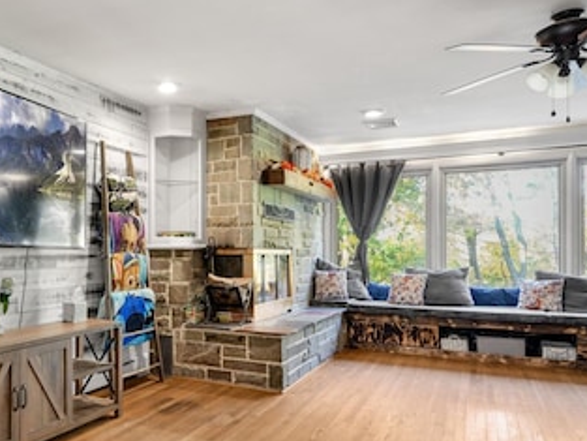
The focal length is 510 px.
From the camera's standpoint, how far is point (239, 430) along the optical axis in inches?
125

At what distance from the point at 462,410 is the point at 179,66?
126 inches

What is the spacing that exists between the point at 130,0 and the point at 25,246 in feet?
5.20

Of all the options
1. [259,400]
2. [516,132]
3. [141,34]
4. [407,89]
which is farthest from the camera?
[516,132]

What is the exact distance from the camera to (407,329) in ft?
19.9

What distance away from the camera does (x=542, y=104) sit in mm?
5403

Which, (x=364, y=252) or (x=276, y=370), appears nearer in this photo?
(x=276, y=370)

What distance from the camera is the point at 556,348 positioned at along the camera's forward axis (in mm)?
5614

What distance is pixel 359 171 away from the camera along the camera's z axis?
704cm

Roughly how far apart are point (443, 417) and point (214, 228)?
249 cm

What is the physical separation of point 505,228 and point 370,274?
1.62 meters

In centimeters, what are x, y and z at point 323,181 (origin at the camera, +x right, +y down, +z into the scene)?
(31, -46, 652)

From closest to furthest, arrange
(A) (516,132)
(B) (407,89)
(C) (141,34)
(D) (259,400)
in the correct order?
(C) (141,34) → (D) (259,400) → (B) (407,89) → (A) (516,132)

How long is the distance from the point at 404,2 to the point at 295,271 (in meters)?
3.47

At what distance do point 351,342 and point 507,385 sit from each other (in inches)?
73.4

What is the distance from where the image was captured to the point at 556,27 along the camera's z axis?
3.23 meters

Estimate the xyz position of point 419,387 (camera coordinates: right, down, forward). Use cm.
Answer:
(102, 143, 455)

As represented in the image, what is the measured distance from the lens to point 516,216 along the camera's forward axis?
22.0 ft

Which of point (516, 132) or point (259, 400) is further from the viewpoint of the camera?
point (516, 132)

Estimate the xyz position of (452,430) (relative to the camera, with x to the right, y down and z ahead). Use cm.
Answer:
(98, 136, 346)

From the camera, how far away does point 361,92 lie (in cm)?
469

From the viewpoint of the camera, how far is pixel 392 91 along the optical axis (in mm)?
4675

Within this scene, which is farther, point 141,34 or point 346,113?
point 346,113
